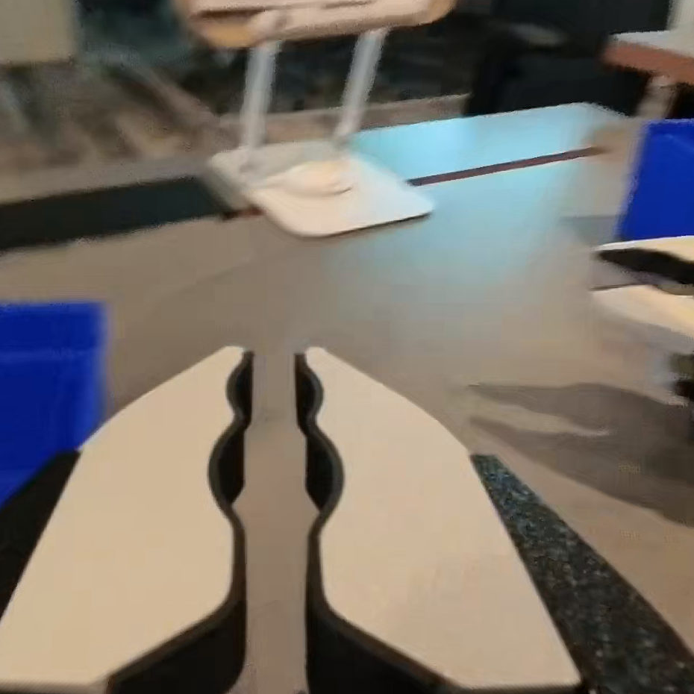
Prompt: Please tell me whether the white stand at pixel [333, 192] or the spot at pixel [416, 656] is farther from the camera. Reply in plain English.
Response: The white stand at pixel [333, 192] sits farther back.

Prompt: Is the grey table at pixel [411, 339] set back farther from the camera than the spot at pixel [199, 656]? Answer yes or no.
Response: yes

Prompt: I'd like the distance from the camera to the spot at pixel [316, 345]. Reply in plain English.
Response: Somewhere near 441mm.

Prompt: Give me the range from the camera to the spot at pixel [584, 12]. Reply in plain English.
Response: Around 1613mm.

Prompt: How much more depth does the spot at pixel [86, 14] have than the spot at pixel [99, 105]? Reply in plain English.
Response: The spot at pixel [86, 14] sits 1028mm further back.

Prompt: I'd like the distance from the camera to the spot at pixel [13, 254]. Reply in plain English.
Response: The depth is 488mm.

